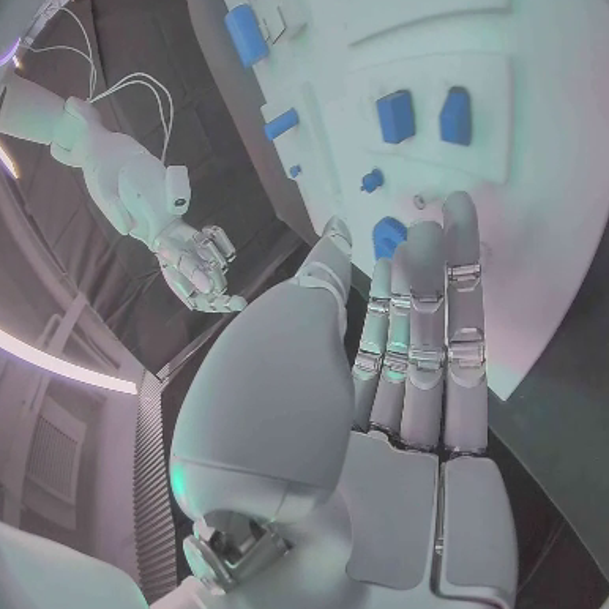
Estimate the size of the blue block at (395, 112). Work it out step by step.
True size ≈ 2.2 cm
Edge pixels: (392, 93), (400, 141)
Size in pixels = sqrt((400 - 392)^2 + (141 - 93)^2) = 49 px
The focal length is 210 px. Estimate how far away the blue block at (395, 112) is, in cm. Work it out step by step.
Depth = focal length * true size / size in pixels = 210 * 2.2 / 49 = 9.4 cm
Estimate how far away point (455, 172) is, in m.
0.10
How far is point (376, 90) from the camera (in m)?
0.11
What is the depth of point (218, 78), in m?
0.43
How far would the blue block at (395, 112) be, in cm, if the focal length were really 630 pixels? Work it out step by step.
Depth = focal length * true size / size in pixels = 630 * 2.2 / 49 = 28.3 cm
